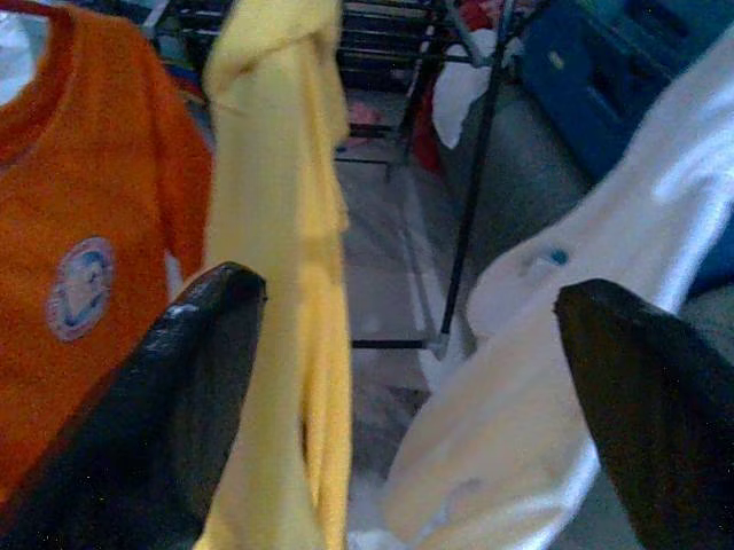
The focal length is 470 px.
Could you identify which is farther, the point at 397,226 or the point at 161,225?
the point at 397,226

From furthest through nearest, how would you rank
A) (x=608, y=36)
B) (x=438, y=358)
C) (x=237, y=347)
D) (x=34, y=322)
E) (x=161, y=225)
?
(x=438, y=358) > (x=608, y=36) > (x=161, y=225) > (x=34, y=322) > (x=237, y=347)

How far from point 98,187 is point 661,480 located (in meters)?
0.318

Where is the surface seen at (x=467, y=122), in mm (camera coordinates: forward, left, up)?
(890, -193, 284)

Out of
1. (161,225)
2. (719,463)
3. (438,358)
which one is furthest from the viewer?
(438,358)

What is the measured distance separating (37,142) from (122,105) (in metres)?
0.065

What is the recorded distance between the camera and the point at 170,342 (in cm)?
6.7

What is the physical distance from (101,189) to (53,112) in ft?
0.166

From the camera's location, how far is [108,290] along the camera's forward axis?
0.306 metres

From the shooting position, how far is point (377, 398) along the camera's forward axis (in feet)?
2.710

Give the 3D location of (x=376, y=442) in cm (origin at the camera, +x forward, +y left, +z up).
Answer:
(78.3, -1.6, -29.4)

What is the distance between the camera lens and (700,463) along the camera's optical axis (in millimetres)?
61

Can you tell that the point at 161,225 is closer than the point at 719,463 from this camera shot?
No

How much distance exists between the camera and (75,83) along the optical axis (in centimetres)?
26.8

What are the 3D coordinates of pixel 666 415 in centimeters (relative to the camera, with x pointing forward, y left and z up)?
(6.7, -4.4, -2.1)

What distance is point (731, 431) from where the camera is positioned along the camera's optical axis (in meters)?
0.057

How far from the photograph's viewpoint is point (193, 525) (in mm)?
68

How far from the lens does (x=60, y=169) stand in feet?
0.871

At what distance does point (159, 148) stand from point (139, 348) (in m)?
0.309

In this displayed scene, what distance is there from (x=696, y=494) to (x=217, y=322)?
73mm

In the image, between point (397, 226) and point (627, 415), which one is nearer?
point (627, 415)

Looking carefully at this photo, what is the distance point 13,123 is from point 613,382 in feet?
0.979

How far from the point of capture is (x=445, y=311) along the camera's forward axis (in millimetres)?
884
